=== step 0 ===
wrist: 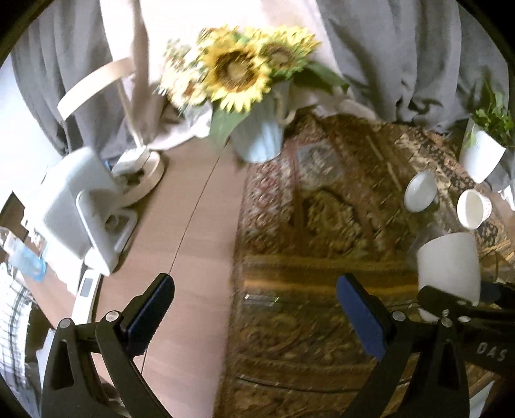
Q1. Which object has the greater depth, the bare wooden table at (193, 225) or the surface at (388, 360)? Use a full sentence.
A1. In terms of distance to the camera, between the bare wooden table at (193, 225) and the surface at (388, 360) the larger belongs to the bare wooden table at (193, 225).

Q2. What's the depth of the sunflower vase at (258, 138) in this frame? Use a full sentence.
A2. The camera is separated from the sunflower vase at (258, 138) by 33.9 cm.

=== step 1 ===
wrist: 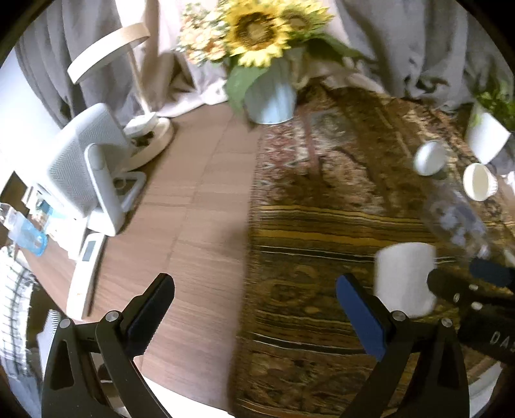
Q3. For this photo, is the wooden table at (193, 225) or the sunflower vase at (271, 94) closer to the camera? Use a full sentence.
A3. The nearer to the camera, of the wooden table at (193, 225) and the sunflower vase at (271, 94), is the wooden table.

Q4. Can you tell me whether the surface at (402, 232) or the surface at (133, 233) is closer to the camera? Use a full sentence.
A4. In the comparison between the surface at (402, 232) and the surface at (133, 233), the closer to the camera is the surface at (402, 232).

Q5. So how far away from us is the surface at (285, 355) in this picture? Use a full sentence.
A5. Measured from the camera, the surface at (285, 355) is 15.9 cm away.

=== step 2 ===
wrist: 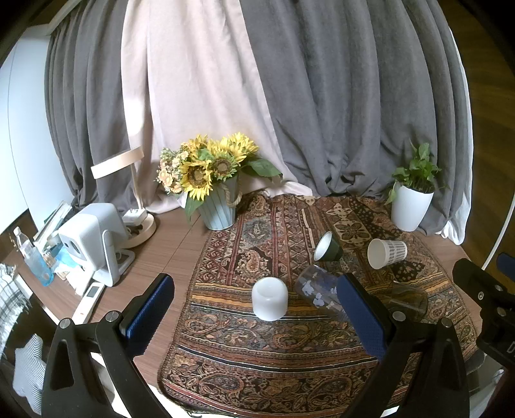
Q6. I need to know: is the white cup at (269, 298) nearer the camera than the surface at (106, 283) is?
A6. Yes

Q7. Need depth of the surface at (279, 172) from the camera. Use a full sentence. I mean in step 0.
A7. From the lens, the surface at (279, 172) is about 36.0 cm away.

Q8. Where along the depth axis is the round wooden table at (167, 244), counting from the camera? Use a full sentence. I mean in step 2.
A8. The round wooden table at (167, 244) lies at roughly 55.2 cm from the camera.

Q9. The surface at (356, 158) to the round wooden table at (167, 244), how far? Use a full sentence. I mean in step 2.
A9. The surface at (356, 158) and the round wooden table at (167, 244) are 62.6 cm apart.

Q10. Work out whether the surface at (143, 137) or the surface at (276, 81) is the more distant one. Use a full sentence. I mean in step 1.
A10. Of the surface at (143, 137) and the surface at (276, 81), the one sitting further away is the surface at (143, 137).

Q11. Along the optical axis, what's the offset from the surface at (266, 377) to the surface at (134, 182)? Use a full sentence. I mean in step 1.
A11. With the surface at (266, 377) set to zero depth, the surface at (134, 182) sits at 17.7 cm.

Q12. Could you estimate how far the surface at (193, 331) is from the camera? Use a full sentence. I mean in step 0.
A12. The distance between the lens and the surface at (193, 331) is 20.8 cm.

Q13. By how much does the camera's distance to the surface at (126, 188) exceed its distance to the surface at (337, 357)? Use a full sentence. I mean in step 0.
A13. The surface at (126, 188) is farther from the camera than the surface at (337, 357) by 18.7 cm.

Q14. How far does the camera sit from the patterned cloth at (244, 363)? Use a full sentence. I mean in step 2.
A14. The patterned cloth at (244, 363) is at a depth of 26.0 cm.

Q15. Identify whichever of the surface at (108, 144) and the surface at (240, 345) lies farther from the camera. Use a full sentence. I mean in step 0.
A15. Between the surface at (108, 144) and the surface at (240, 345), the greater distance from the camera belongs to the surface at (108, 144).

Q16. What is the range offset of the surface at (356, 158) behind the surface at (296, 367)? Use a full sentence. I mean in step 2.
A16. Relative to the camera, the surface at (356, 158) is deeper than the surface at (296, 367) by 27.4 cm.

